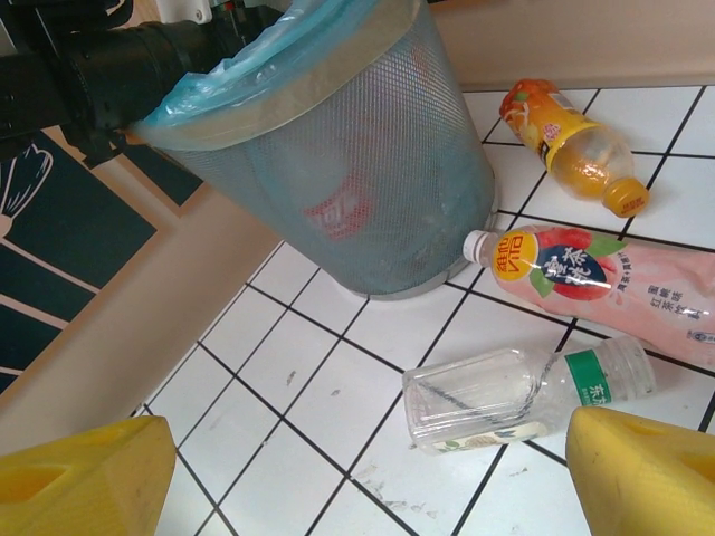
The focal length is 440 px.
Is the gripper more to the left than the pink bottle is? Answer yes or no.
yes

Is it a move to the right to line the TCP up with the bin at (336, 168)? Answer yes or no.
no

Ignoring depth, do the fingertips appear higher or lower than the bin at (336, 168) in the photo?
lower

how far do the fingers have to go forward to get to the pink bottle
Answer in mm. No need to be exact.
about 202 mm

